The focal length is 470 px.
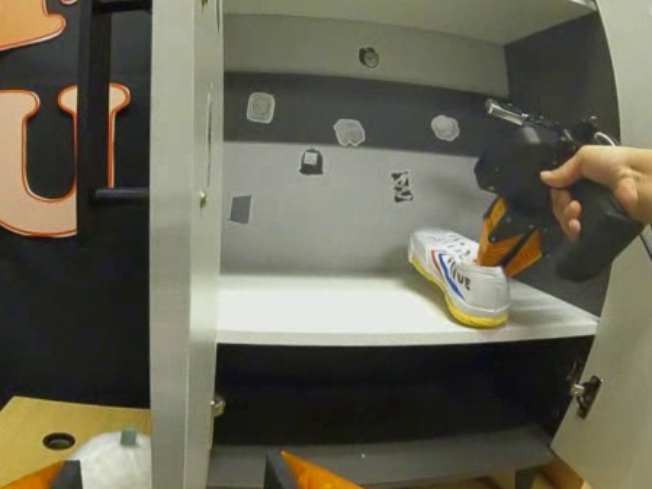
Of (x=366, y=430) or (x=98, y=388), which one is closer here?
(x=366, y=430)

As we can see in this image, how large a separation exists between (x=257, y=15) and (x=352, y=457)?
0.65 metres

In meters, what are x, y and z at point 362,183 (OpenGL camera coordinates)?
(0.051, 0.091, -0.622)

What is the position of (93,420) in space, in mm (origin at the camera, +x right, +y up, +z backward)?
(-414, -386, -738)

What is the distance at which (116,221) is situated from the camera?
2.476ft

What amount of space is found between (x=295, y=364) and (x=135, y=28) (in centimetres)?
68.0

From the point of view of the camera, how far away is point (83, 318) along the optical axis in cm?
78.2

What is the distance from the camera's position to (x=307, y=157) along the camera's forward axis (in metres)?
0.60

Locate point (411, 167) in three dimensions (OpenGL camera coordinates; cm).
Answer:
(12.4, 11.8, -63.8)

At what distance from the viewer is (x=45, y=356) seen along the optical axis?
2.568ft

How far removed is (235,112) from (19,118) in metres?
0.42

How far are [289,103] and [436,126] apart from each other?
0.22 meters

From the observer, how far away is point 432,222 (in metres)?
0.66

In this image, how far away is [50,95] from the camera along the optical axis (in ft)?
2.21

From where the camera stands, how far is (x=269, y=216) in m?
0.60

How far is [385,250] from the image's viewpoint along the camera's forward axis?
65.5 cm

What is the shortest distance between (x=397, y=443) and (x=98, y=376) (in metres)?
0.62

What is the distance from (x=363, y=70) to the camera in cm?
62.6

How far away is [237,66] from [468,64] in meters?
0.36

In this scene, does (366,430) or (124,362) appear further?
(124,362)
